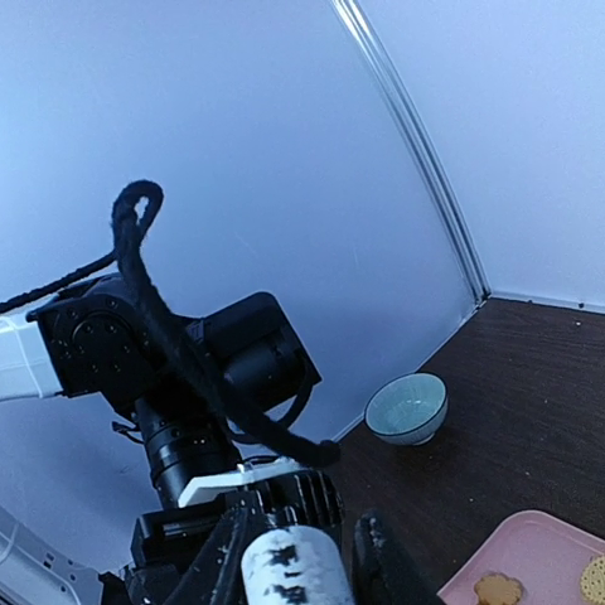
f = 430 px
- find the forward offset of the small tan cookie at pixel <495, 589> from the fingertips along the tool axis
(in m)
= 0.099
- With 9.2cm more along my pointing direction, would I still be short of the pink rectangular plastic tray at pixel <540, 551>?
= Yes.
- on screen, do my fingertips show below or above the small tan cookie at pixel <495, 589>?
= Above.
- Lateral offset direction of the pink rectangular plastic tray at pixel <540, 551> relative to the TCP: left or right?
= right
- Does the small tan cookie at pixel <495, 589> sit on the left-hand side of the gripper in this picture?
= No.
